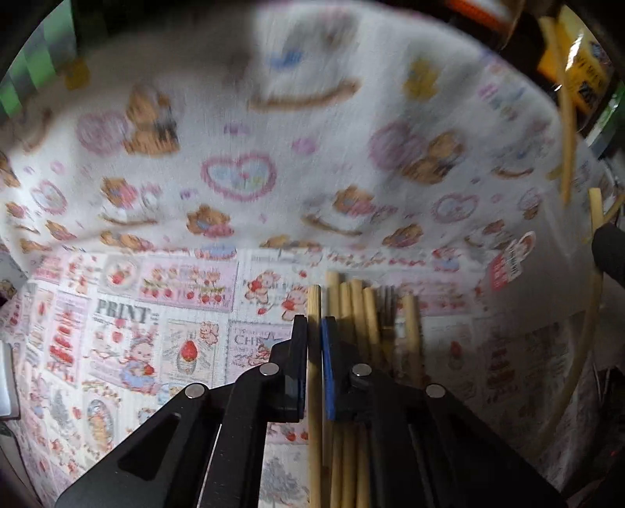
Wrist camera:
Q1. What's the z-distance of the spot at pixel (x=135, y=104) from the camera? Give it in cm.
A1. The camera is separated from the spot at pixel (x=135, y=104) by 5.6cm.

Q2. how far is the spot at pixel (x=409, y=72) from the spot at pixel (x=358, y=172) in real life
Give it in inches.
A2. In the real scene, the spot at pixel (x=358, y=172) and the spot at pixel (x=409, y=72) are separated by 2.1in, point to point.

